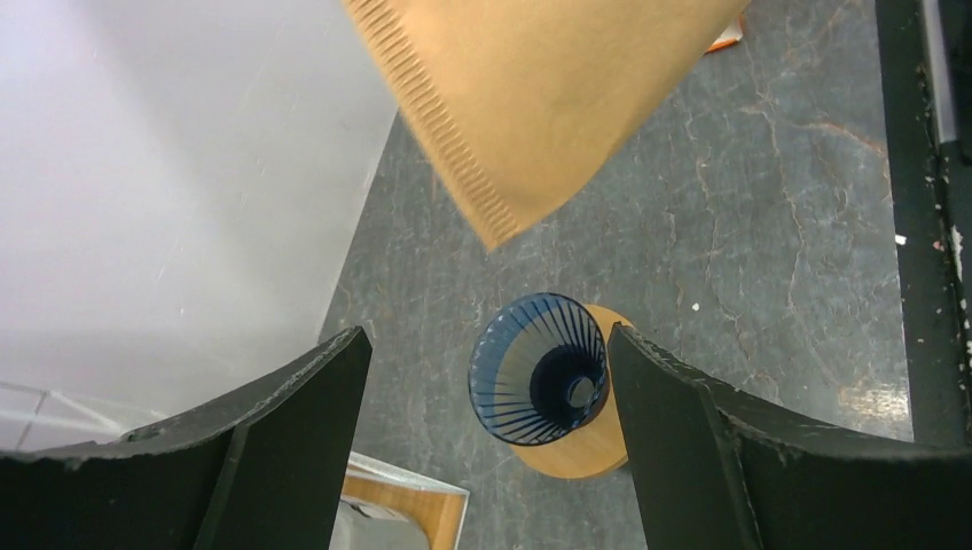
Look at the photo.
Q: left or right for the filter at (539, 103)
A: right
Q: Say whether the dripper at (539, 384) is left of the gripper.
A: nope
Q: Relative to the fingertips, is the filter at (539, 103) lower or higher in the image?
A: higher
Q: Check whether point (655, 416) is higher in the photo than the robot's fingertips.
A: nope
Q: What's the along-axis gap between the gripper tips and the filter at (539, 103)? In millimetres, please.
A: around 17 mm
